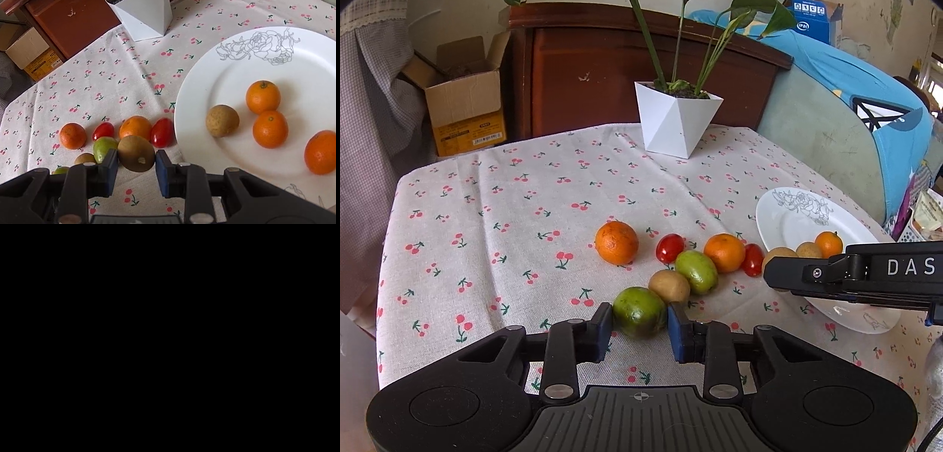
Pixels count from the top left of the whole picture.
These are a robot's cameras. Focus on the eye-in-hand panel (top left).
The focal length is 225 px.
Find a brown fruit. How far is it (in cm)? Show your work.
Position in the image: (137, 153)
Opposite edges: (136, 136), (136, 172)
Span in pixels = 172 − 136 = 36 px
True span ≈ 2.3 cm
Distance from the camera = focal length × true span / span in pixels = 225 × 2.3 / 36 = 14.4 cm
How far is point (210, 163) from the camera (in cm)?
16.6
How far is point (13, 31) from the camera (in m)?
0.65
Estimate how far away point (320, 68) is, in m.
0.17
